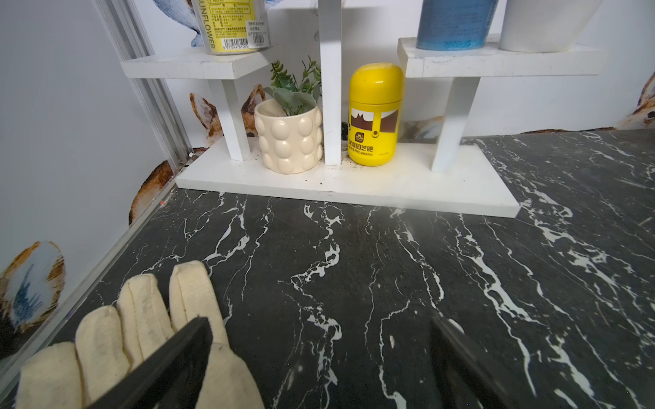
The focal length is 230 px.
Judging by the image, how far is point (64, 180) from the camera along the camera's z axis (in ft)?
0.86

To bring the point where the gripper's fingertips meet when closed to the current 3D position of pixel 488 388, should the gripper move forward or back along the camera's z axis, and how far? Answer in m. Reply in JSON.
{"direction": "back", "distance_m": 0.033}

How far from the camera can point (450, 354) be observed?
0.259 feet

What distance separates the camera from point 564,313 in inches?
7.43

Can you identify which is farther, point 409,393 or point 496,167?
point 496,167

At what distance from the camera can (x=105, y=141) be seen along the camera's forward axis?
31.2cm

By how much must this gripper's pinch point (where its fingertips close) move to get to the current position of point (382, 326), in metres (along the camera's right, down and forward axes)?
(0.051, 0.047, 0.093)

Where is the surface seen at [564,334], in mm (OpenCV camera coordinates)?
(190, 98, 177)

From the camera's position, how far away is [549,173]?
33.5 centimetres

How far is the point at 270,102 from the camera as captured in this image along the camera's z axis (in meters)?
0.34

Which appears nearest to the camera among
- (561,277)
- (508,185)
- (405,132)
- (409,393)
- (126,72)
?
(409,393)

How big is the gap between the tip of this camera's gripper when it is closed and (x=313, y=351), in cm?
10.1

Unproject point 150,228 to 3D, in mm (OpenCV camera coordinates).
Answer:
(-216, 34, 291)

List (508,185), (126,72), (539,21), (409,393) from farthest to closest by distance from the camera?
1. (508,185)
2. (126,72)
3. (539,21)
4. (409,393)

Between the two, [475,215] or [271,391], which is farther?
[475,215]

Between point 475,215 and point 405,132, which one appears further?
point 405,132

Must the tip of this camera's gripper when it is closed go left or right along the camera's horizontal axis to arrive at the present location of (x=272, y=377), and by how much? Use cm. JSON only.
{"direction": "left", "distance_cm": 3.5}

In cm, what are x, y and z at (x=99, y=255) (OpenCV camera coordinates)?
(-28.8, 6.8, 29.7)

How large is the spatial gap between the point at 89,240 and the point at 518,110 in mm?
710

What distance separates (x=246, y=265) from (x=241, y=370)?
96mm

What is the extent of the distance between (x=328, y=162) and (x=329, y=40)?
14.5cm

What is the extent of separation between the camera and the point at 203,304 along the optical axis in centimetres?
19.6

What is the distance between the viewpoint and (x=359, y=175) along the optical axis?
1.073 ft

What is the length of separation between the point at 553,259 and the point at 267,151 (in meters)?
0.34

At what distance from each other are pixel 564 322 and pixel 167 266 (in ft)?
1.20

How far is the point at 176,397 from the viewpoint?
79 millimetres

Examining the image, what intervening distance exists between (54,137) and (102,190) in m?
0.07
